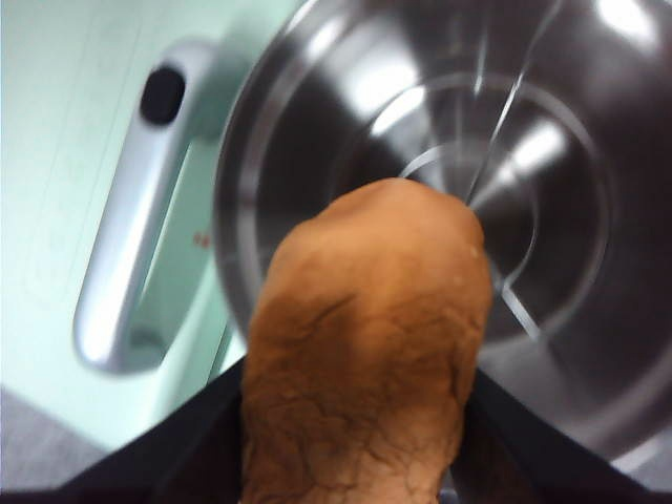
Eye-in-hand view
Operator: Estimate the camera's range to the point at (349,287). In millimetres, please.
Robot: 86 mm.
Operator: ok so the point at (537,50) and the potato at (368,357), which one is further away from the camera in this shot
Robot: The point at (537,50).
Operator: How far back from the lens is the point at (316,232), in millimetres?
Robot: 92 mm.
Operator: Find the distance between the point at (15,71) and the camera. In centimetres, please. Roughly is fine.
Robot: 23 cm.
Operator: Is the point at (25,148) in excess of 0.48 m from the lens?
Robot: No.
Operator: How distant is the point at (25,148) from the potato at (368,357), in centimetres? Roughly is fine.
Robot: 23 cm.
